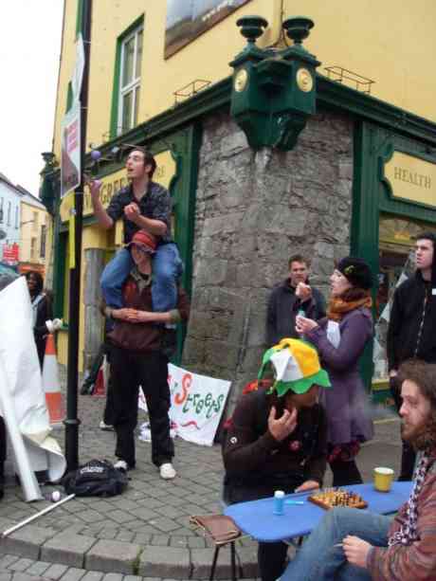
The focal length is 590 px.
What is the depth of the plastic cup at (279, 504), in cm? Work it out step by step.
Endpoints: (280, 490), (277, 515)
Real size: about 10.1 cm
Apparent size = sqrt((280 - 277)^2 + (515 - 490)^2) = 25 px
Depth = focal length * real size / apparent size = 590 * 10.1 / 25 = 238.4 cm
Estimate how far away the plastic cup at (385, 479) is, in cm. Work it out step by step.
Endpoints: (384, 466), (384, 492)
Real size: about 12.0 cm
Apparent size = 492 - 466 = 26 px
Depth = focal length * real size / apparent size = 590 * 12.0 / 26 = 272.3 cm
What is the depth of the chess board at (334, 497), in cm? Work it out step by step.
Endpoints: (308, 500), (363, 499)
Real size: about 23.9 cm
Apparent size = sqrt((363 - 308)^2 + (500 - 499)^2) = 55 px
Depth = focal length * real size / apparent size = 590 * 23.9 / 55 = 256.4 cm
